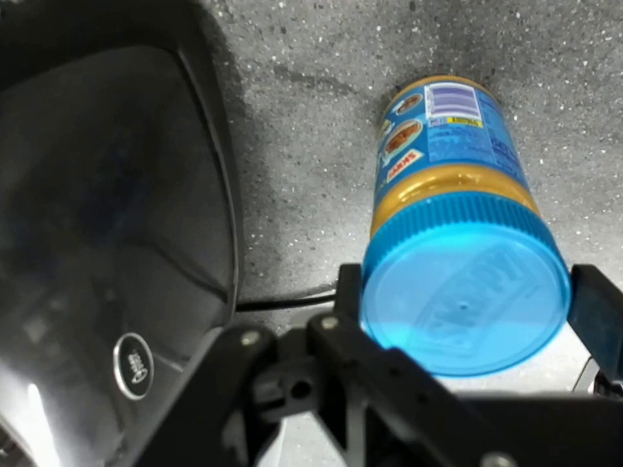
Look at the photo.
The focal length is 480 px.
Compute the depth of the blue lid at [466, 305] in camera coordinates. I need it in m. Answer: 0.159 m
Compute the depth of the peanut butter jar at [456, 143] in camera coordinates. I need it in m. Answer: 0.200 m
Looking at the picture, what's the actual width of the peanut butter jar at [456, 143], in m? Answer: 0.068 m
